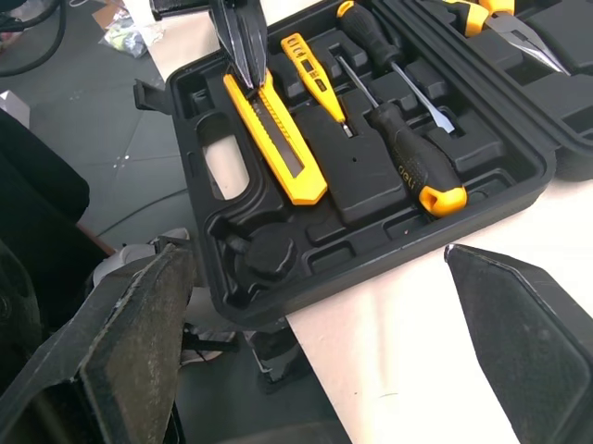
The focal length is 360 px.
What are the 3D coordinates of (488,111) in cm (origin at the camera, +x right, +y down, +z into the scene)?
(11.1, -6.4, 20.8)

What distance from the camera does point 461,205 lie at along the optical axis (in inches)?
7.54

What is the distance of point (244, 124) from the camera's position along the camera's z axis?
0.256 metres

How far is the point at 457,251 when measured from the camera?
92mm

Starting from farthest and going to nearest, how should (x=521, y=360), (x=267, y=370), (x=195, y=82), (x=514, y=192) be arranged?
(x=267, y=370) > (x=195, y=82) > (x=514, y=192) > (x=521, y=360)

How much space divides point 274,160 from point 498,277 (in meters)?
0.169

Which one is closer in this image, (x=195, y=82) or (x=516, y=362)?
(x=516, y=362)

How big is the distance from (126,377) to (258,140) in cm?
19.4

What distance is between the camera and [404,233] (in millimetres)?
199

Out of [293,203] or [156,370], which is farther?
[293,203]

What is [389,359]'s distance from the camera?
0.178 meters

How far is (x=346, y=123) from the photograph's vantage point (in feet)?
0.800

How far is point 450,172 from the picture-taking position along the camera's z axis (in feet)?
0.639

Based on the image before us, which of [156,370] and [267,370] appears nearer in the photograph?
[156,370]

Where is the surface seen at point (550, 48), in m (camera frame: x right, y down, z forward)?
(0.157, -0.107, 0.222)

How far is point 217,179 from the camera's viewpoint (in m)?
0.259

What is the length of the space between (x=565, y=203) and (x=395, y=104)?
11.3cm

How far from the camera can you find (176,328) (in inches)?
3.34

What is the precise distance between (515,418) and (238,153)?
0.761ft

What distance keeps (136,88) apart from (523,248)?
0.275m

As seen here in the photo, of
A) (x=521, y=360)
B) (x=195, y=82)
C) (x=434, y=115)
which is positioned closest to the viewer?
(x=521, y=360)

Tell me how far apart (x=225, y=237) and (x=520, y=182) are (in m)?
0.166

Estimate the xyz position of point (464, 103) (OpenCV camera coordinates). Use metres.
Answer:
(0.102, -0.073, 0.220)
